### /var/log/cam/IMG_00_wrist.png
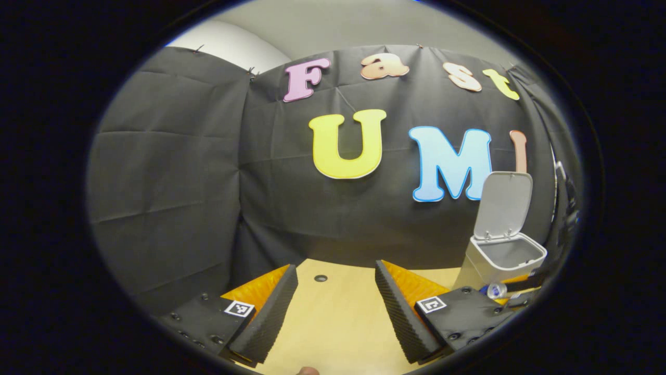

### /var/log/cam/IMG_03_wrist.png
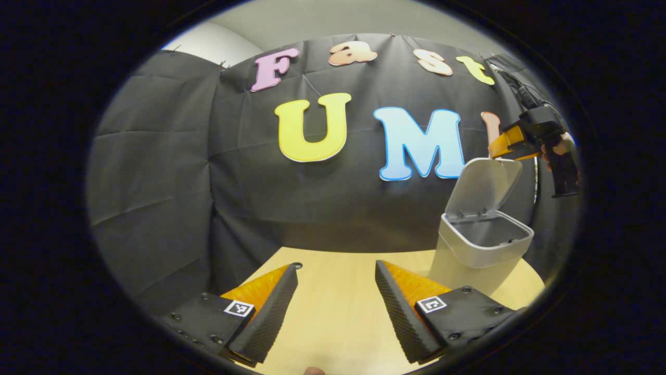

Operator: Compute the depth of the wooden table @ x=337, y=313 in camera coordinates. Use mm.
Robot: Its depth is about 367 millimeters.
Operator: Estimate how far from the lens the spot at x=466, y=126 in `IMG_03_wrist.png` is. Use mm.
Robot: It's 499 millimeters away.
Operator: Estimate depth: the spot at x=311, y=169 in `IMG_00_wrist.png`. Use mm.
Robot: It's 726 millimeters away.
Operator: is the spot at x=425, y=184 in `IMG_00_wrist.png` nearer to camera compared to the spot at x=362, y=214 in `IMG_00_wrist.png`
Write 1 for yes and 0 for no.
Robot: 1
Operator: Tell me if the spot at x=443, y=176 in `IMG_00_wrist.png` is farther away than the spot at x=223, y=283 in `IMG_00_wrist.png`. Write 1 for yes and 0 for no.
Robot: 0
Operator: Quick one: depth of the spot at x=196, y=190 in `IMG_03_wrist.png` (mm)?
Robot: Depth: 682 millimeters.
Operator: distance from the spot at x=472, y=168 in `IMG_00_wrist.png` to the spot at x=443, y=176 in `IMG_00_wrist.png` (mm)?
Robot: About 146 millimeters apart.
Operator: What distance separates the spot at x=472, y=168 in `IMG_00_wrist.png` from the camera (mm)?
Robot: It's about 491 millimeters away.
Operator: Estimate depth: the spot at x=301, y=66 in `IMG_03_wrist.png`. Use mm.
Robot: That's 578 millimeters.
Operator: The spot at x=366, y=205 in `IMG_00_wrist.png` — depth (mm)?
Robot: Around 664 millimeters.
